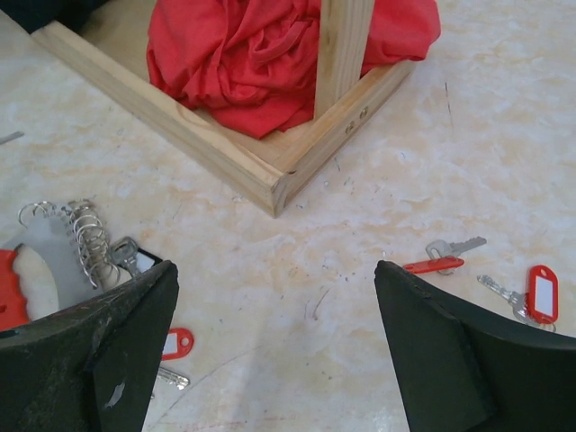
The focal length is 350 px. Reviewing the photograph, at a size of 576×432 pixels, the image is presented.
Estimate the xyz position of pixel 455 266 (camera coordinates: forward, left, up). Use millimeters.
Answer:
(270, -129, -37)

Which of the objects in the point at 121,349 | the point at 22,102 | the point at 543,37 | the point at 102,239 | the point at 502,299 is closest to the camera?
the point at 121,349

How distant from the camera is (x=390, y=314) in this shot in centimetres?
13.0

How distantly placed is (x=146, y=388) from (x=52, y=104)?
15.60 inches

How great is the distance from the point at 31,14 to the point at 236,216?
30.3cm

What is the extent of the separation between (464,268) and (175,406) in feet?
0.81

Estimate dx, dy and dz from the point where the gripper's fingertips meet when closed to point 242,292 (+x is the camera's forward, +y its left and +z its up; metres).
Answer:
(0.134, 0.033, -0.039)

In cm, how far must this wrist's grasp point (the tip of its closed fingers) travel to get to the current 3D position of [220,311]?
14.6

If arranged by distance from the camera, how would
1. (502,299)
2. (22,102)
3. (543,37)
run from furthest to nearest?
(543,37), (22,102), (502,299)

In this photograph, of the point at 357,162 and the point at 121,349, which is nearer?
the point at 121,349

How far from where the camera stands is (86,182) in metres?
0.34

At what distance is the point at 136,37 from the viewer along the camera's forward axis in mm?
433

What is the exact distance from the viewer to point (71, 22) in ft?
1.32

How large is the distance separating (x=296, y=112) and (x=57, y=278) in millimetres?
260

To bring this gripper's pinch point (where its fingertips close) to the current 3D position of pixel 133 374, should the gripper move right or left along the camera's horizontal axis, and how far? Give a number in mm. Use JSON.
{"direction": "left", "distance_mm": 41}

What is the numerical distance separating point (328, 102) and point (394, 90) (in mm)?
111

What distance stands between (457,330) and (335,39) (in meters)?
0.23

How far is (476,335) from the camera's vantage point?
73 millimetres

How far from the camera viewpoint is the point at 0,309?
0.905ft

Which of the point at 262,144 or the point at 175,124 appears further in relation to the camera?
the point at 262,144

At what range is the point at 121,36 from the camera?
0.43 meters

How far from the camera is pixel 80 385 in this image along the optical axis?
0.08 metres

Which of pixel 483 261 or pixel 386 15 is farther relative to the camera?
pixel 386 15

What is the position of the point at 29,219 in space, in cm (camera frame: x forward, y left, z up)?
(32.0, 23.7, 0.0)

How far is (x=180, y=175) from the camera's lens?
33.9 centimetres

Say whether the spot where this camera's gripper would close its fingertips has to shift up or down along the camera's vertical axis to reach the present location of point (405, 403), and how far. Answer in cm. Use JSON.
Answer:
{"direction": "down", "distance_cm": 4.1}

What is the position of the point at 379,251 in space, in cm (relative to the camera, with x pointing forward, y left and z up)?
(29.7, -7.7, -2.7)
